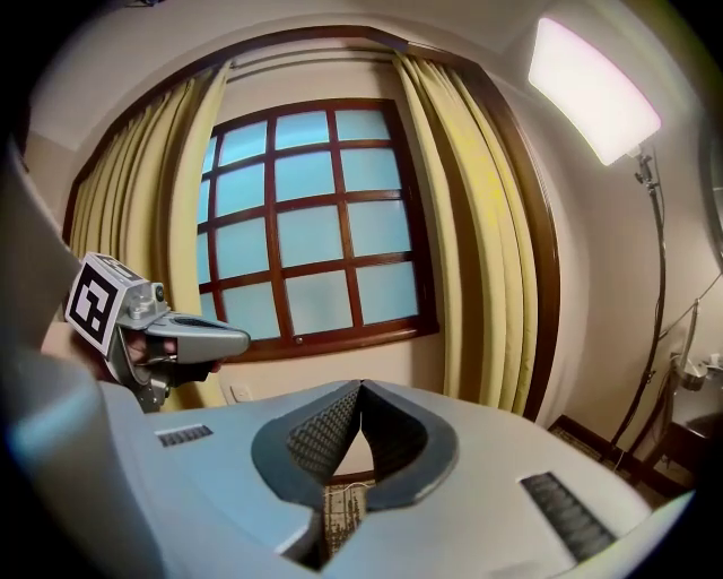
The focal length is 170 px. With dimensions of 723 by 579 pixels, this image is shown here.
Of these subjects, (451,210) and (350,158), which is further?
(350,158)

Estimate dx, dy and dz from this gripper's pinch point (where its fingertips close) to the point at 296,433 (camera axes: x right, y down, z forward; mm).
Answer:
(-19, 3, -54)

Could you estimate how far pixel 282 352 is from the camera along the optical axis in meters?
0.591

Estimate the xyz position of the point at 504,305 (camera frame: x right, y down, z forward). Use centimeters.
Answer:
(44.4, 4.7, 44.0)

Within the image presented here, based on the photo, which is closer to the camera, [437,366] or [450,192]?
[450,192]

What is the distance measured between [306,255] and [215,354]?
516 mm

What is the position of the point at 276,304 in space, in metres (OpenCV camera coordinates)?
(-0.319, 0.052, 0.592)

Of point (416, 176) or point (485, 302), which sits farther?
point (416, 176)

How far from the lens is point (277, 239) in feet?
1.909

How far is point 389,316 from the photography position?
0.649 meters

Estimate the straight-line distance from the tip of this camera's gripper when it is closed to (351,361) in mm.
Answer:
568

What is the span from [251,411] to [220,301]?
2.346 ft

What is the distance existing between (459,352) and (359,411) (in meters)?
0.534

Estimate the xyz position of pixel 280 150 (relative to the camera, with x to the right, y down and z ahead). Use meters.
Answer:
(-0.342, -0.589, 0.556)

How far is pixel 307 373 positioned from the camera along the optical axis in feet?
1.994

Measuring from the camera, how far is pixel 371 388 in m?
0.094

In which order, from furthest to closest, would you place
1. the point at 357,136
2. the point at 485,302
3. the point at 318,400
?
the point at 357,136, the point at 485,302, the point at 318,400

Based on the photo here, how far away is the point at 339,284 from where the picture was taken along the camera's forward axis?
0.620 m

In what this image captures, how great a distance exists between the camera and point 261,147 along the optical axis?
0.543 metres

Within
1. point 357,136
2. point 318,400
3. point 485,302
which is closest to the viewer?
point 318,400

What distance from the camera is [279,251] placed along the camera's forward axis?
585mm

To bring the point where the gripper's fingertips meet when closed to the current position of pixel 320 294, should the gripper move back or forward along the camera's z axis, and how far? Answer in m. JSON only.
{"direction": "forward", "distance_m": 0.505}

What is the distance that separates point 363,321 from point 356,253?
25.6 centimetres

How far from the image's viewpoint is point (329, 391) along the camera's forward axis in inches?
3.54

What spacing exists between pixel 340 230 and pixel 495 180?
0.607 meters

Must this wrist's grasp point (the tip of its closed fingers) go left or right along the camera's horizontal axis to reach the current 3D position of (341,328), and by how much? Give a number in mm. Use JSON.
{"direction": "left", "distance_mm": 70}

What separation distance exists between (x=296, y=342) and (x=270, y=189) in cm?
60.5
